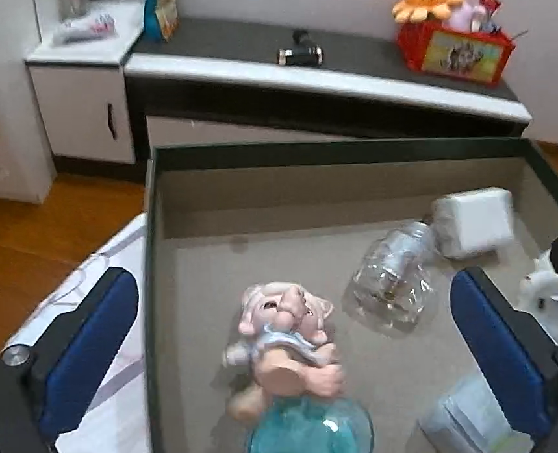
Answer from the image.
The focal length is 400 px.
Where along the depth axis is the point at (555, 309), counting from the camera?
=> 19 cm
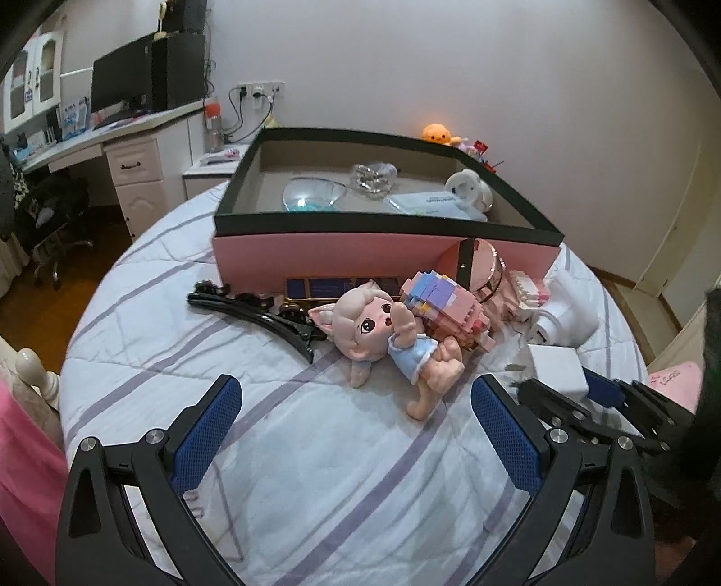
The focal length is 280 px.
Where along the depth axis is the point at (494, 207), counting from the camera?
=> 29 cm
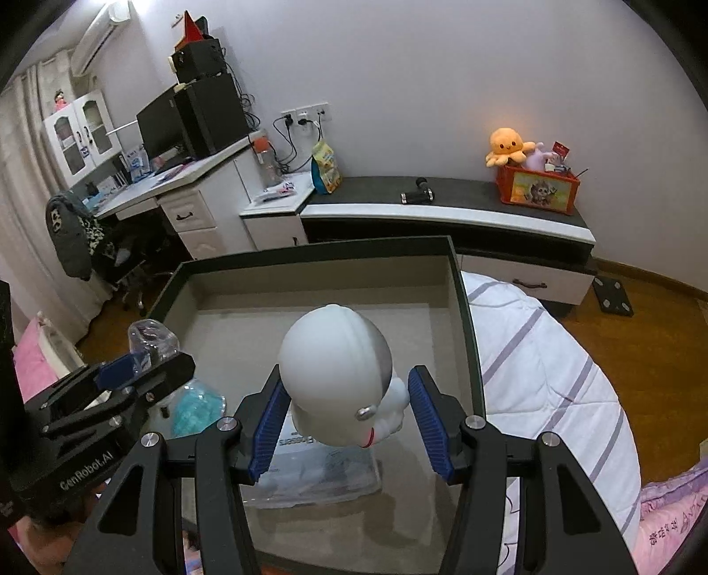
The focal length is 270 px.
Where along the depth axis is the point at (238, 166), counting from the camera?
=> 105 cm
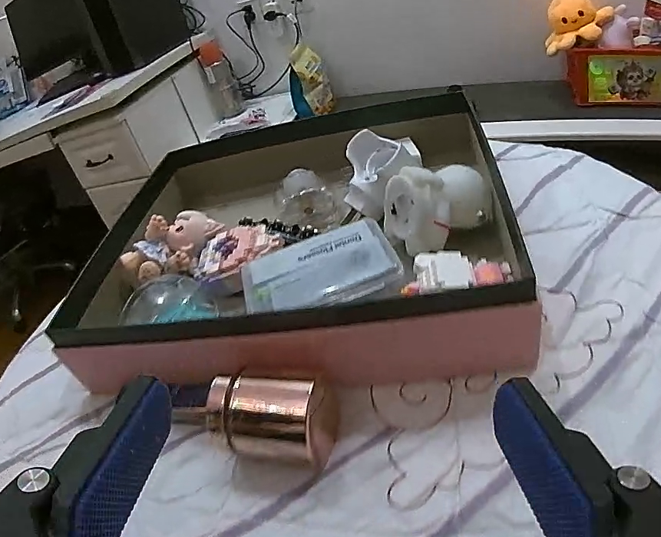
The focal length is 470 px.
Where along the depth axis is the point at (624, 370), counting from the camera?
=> 20 cm
